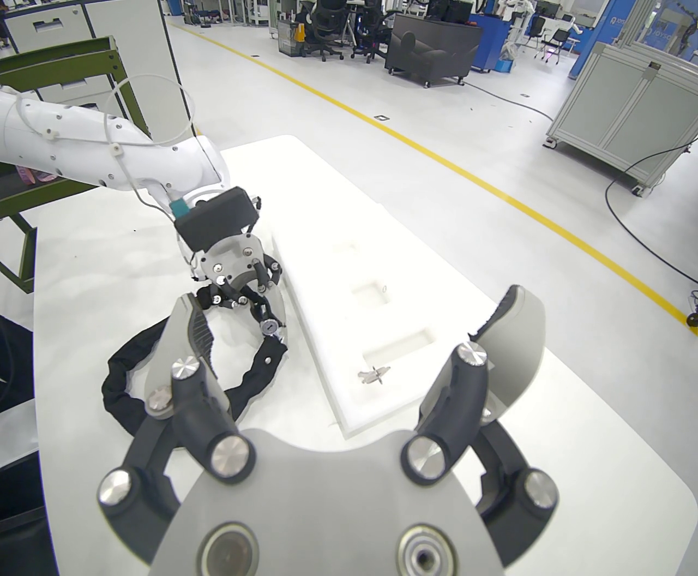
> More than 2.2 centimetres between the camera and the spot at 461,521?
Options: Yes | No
Yes
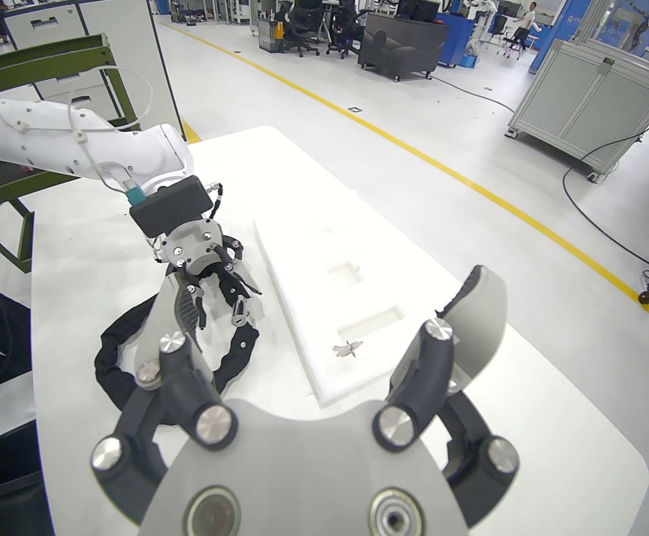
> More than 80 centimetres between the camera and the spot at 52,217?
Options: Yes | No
No
